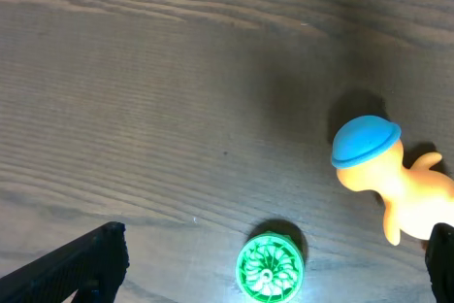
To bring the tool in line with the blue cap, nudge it right.
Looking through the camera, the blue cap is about 21 centimetres away.
